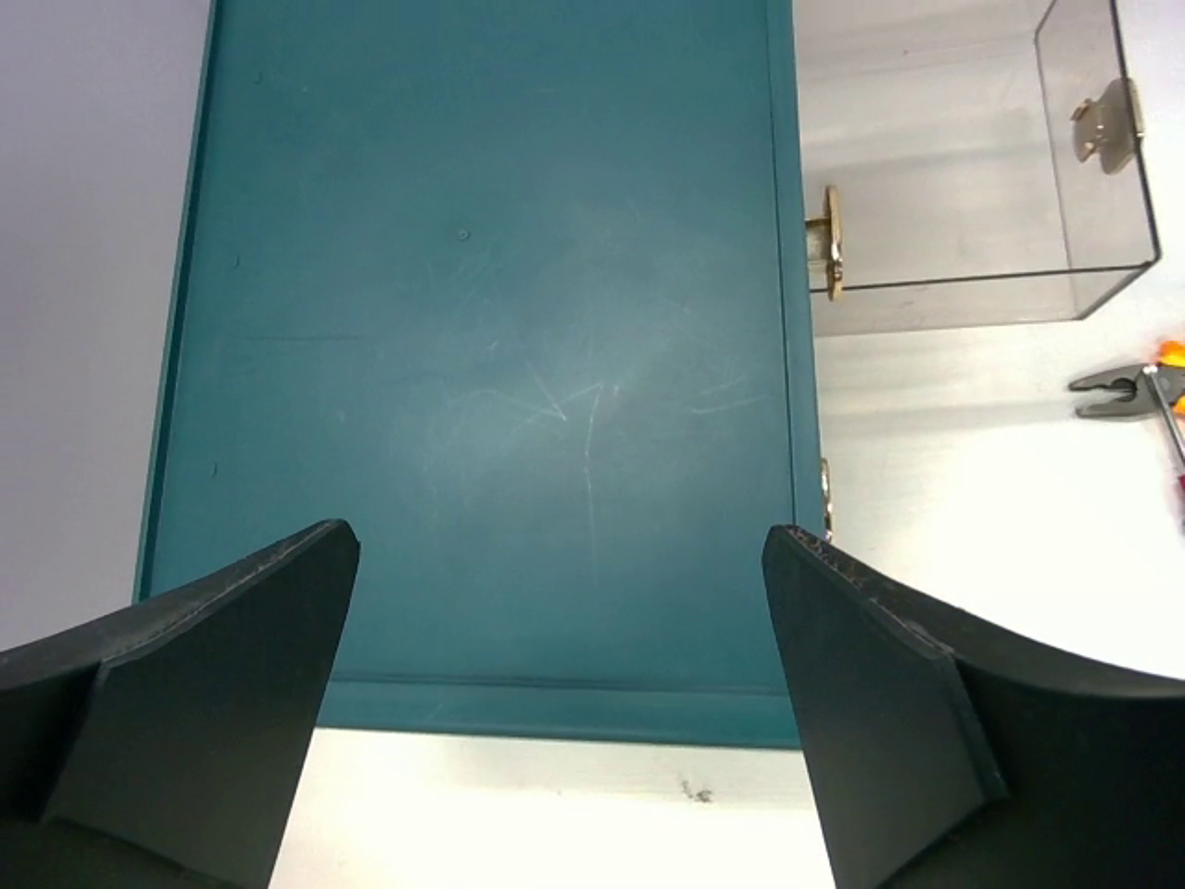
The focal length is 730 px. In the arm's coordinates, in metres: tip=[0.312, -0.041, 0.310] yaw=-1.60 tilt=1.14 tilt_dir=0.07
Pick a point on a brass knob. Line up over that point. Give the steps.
Brass knob: pixel (1108, 126)
Spot straight below the gripper: (617, 568)
Error right in the image ~ 0.203 m
Error up in the image ~ 0.200 m
Image right, in the arm's axes = (cos(yaw), sin(yaw)) = (cos(-1.60), sin(-1.60)) = (-0.029, -1.000)
Image up, in the arm's axes = (-sin(yaw), cos(yaw)) = (1.000, -0.029)
Move = error right * image right + error up * image up = 0.203 * (-0.029, -1.000) + 0.200 * (1.000, -0.029) = (0.194, -0.209) m
Target = tip + move = (0.312, -0.041) + (0.194, -0.209) = (0.506, -0.250) m
Length of the move = sqrt(0.194**2 + (-0.209)**2) = 0.285 m
Lined up already (within 0.02 m)? 0.285 >= 0.02, so no
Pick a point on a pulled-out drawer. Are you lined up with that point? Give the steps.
Pulled-out drawer: pixel (965, 167)
Spot straight below the gripper: (617, 568)
Error right in the image ~ 0.182 m
Error up in the image ~ 0.264 m
Image right, in the arm's axes = (cos(yaw), sin(yaw)) = (cos(-1.60), sin(-1.60)) = (-0.029, -1.000)
Image up, in the arm's axes = (-sin(yaw), cos(yaw)) = (1.000, -0.029)
Move = error right * image right + error up * image up = 0.182 * (-0.029, -1.000) + 0.264 * (1.000, -0.029) = (0.259, -0.190) m
Target = tip + move = (0.312, -0.041) + (0.259, -0.190) = (0.571, -0.231) m
Length of the move = sqrt(0.259**2 + (-0.190)**2) = 0.321 m
Lined up (within 0.02 m)? 0.321 >= 0.02, so no
